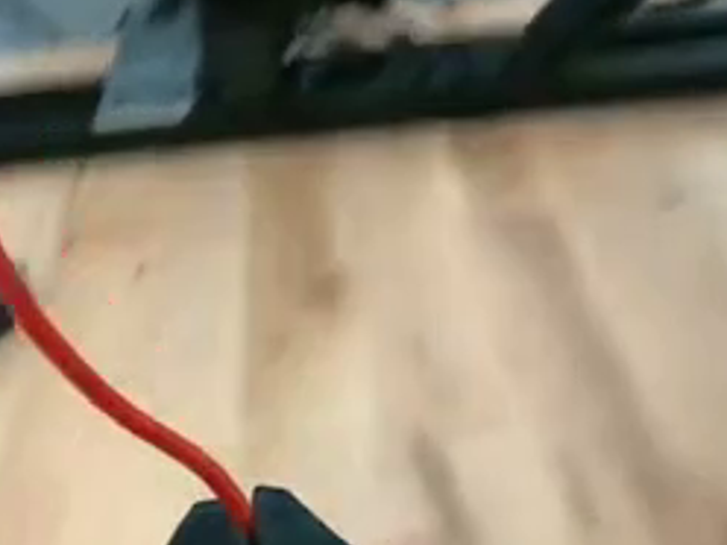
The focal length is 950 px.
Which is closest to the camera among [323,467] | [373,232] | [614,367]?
[323,467]

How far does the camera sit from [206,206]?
1.514 feet

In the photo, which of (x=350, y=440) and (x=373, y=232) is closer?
(x=350, y=440)

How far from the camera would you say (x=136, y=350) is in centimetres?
37.1

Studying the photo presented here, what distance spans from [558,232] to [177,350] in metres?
0.169

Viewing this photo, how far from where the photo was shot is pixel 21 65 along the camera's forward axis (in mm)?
608

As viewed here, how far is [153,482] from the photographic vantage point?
31.1cm

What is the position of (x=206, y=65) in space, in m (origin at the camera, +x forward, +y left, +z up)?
(0.513, 0.085, 0.110)

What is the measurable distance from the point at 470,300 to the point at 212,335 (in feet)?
0.337

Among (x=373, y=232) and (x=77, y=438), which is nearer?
(x=77, y=438)

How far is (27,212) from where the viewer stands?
465 mm

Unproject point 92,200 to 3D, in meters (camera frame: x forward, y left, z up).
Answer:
(0.472, 0.137, 0.037)

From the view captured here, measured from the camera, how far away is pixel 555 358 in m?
0.360

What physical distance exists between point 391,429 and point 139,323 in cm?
12.0

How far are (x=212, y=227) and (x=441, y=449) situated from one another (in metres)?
0.175

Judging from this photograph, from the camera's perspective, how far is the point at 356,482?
0.311 m

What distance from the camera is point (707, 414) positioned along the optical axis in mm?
336
